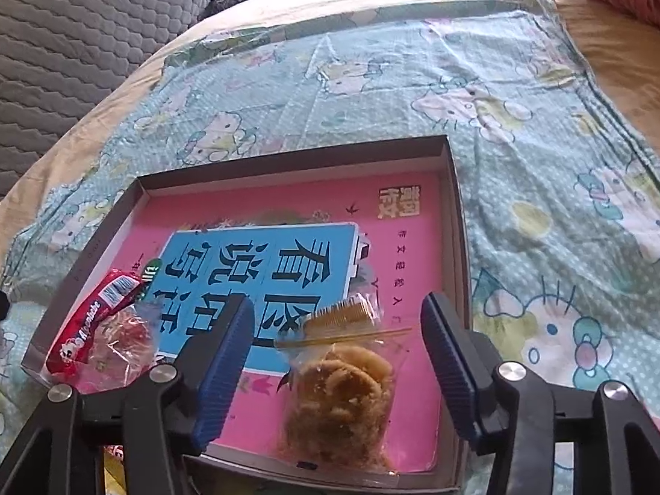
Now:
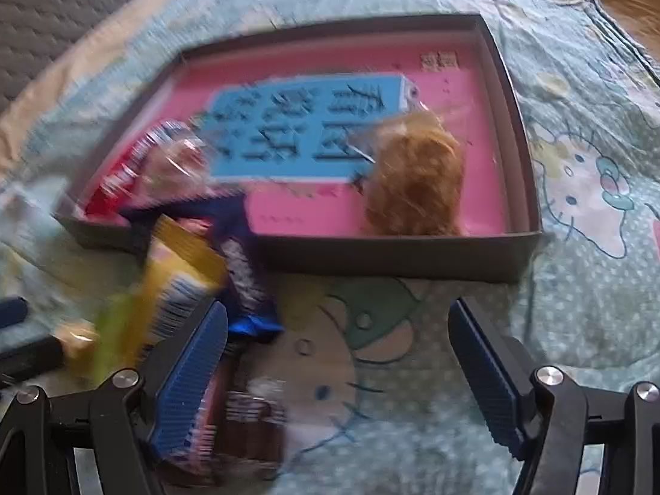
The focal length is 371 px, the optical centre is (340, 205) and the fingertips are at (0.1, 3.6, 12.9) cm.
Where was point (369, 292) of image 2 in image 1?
out of view
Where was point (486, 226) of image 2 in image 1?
[413, 458]
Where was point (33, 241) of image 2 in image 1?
[10, 382]
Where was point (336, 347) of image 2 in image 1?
out of view
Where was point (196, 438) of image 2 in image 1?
out of view
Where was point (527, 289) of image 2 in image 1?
out of view
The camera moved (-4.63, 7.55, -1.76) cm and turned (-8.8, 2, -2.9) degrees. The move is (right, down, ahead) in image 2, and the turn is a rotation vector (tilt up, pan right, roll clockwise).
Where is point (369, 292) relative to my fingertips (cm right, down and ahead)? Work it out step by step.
Same point in image 1: out of view, so can't triangulate
Depth ~ 16.8 cm
Right of the camera = (x - centre x) * depth / focal length = (369 - 340) * 16.8 / 371 = 1.3 cm
Down from the camera = (y - centre y) * depth / focal length = (292 - 205) * 16.8 / 371 = 3.9 cm
Offset = (right, down, depth) - fingertips = (1.3, 3.9, 16.8) - (0.1, 3.6, 12.9) = (1.2, 0.3, 3.9) cm
Between the fingers? no
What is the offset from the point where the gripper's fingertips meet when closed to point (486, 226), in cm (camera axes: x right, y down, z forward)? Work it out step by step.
Same point in image 1: (413, 458)
Lens distortion: too large to triangulate
Depth ~ 17.0 cm
Right of the camera ~ 7.1 cm
Down from the camera ~ 1.0 cm
Offset = (right, down, depth) - fingertips = (7.1, 1.0, 17.0) - (0.1, 3.6, 12.9) = (7.0, -2.6, 4.1) cm
Between the fingers? no
